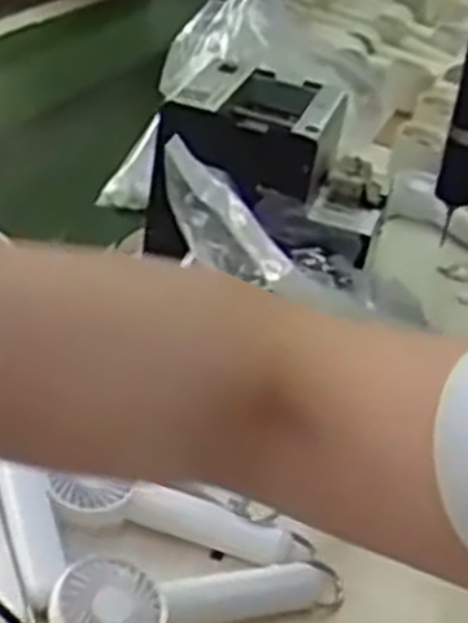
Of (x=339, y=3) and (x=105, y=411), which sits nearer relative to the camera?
(x=105, y=411)

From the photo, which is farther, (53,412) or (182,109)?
(182,109)

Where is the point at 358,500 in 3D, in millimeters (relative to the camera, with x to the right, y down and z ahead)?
(40, 61, 334)

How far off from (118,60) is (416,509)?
1217mm

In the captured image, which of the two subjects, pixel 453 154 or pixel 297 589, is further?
pixel 453 154

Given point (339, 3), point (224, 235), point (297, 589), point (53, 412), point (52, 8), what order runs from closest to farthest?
point (53, 412) < point (297, 589) < point (224, 235) < point (52, 8) < point (339, 3)

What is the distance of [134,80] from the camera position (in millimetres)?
1481

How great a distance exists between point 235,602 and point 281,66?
0.651 m

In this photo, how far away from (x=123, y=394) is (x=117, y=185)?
25.45 inches

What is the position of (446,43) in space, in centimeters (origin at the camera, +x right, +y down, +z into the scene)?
(29.6, -37.4, 145.1)

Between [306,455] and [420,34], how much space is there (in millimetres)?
1197

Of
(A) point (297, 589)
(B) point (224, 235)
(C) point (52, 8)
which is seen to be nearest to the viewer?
(A) point (297, 589)

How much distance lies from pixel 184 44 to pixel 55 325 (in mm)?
721

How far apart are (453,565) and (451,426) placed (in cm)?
5.8

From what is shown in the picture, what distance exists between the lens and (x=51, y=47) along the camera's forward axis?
140.1 cm

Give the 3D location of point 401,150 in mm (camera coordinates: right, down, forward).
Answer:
(169, -162, 1050)

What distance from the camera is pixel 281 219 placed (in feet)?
2.426

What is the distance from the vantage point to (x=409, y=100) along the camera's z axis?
1241mm

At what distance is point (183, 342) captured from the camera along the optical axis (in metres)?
0.324

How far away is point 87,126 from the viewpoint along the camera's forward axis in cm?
149.6

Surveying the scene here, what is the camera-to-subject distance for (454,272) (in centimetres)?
92.8

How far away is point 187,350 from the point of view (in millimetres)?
325

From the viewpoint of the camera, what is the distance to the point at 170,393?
1.070 feet
